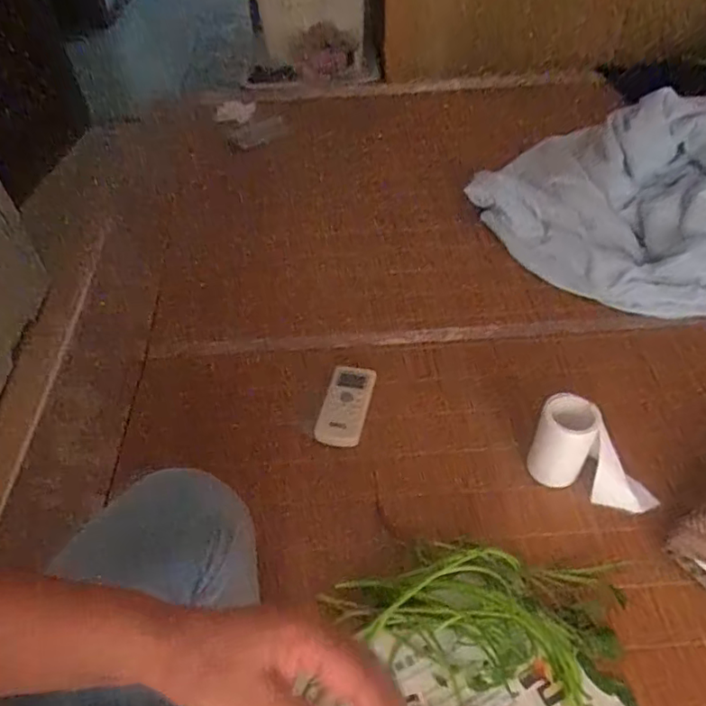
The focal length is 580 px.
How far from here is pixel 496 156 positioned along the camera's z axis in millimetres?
1368

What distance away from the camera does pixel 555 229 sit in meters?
1.018

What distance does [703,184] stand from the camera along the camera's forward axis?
40.89 inches

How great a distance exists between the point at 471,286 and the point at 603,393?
253 mm

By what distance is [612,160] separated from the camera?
1.191m

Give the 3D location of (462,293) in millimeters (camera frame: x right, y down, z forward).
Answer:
(169, -89, 914)

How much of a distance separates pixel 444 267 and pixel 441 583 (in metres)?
0.524

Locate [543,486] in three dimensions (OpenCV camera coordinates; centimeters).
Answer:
(22.3, 15.8, 66.9)

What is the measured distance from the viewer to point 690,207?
3.294 ft

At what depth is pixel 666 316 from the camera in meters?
0.906

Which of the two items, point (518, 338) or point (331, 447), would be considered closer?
point (331, 447)

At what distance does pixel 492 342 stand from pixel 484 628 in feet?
1.471

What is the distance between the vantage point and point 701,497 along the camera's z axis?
612mm

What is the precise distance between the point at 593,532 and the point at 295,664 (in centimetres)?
44.5

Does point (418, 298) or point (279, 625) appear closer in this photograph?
point (279, 625)

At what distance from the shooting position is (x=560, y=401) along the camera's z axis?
636mm

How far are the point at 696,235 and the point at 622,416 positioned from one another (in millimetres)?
361

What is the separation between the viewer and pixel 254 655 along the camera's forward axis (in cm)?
28.4

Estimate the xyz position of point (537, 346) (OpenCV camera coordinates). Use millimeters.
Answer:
(273, -7, 864)

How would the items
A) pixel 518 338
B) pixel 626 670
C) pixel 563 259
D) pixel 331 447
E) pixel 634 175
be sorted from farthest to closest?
pixel 634 175 > pixel 563 259 > pixel 518 338 > pixel 331 447 > pixel 626 670

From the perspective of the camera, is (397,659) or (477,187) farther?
(477,187)

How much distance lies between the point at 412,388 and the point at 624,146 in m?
0.756

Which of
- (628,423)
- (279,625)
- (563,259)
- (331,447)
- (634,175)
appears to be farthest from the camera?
(634,175)
